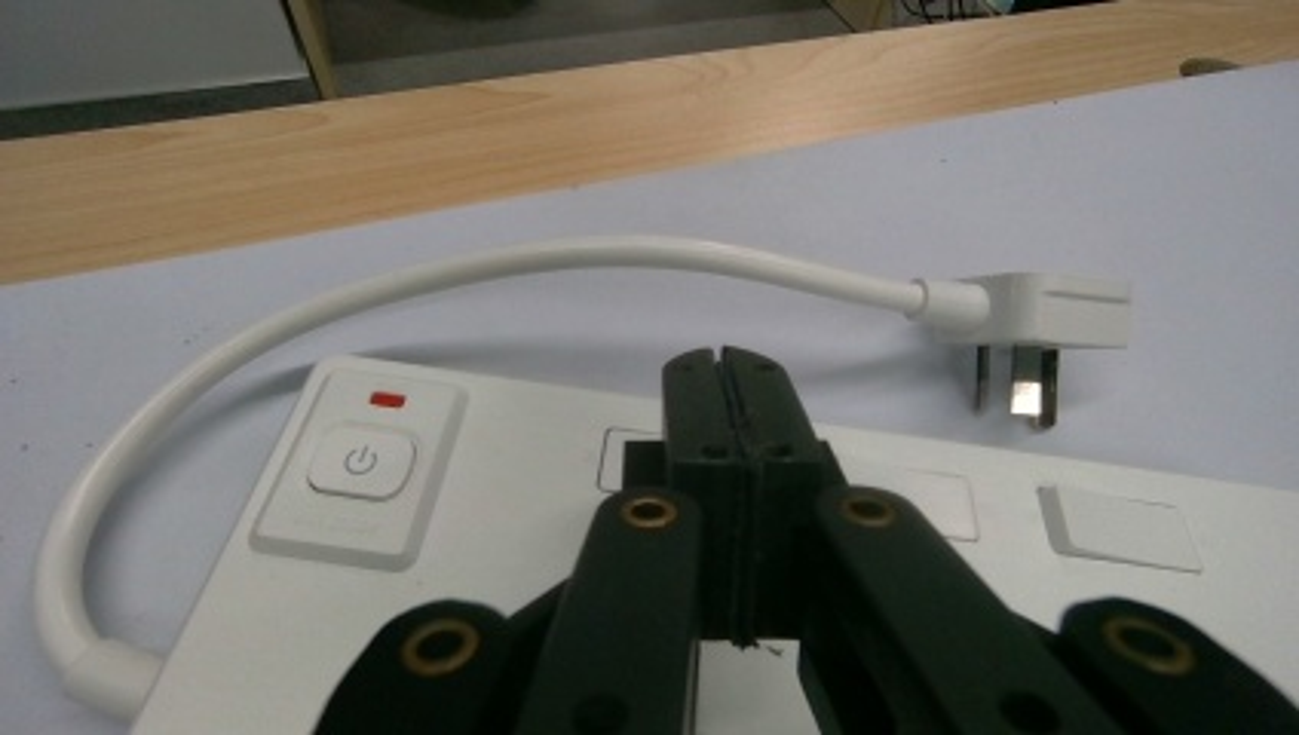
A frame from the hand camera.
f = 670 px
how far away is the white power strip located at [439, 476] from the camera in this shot 0.125 meters.
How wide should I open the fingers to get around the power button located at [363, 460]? 0.018 meters.
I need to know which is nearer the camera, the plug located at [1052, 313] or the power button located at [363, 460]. The power button.
